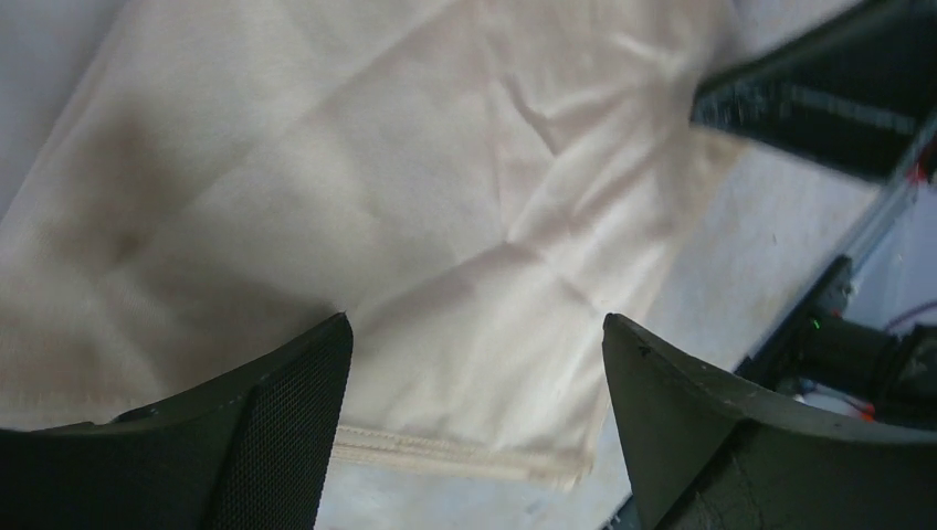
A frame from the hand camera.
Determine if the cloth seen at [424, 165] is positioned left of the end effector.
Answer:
Yep
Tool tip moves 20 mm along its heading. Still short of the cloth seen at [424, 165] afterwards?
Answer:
Yep
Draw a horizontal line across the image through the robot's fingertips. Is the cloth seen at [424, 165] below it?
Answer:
Nope
